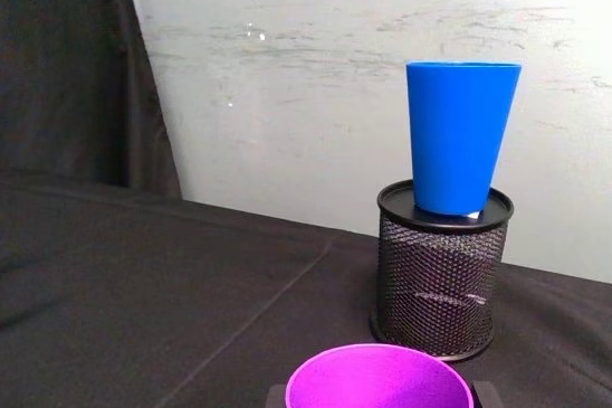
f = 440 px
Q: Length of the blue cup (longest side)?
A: 8.4 cm
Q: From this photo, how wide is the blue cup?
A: 5.0 cm
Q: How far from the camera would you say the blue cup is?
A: 22.6 cm
